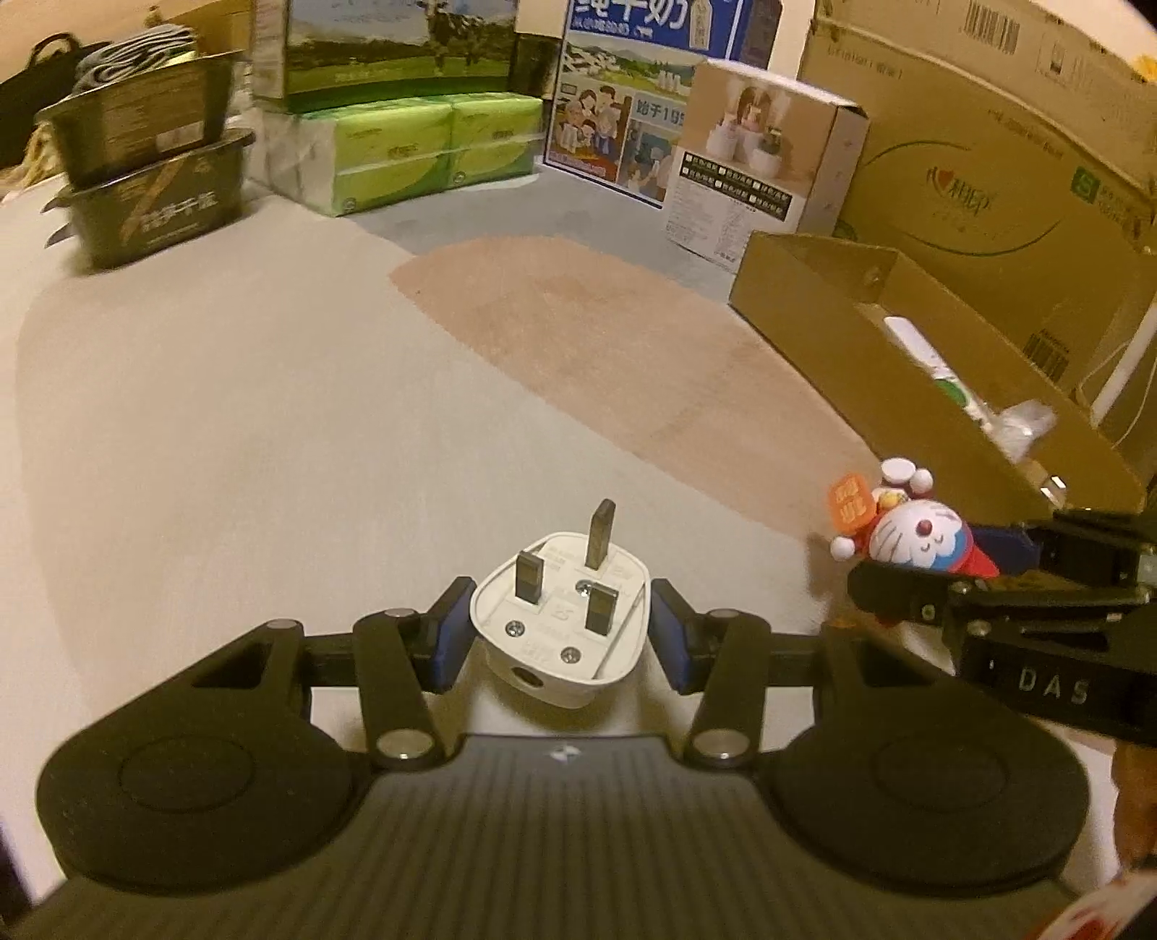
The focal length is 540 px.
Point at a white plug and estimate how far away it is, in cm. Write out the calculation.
Position in the image: (560, 618)
Edges: (490, 667), (647, 569)
Size in the image = √((647 - 490)² + (667 - 569)²) = 185 px
Real size ≈ 4.9 cm
Distance from the camera = focal length × real size / size in the image = 540 × 4.9 / 185 = 14.3 cm
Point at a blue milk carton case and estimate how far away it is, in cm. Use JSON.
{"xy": [628, 63], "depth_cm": 46.9}
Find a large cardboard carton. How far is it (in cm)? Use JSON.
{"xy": [821, 298], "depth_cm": 30.6}
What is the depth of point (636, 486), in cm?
24.7
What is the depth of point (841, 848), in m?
0.038
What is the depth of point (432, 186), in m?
0.474
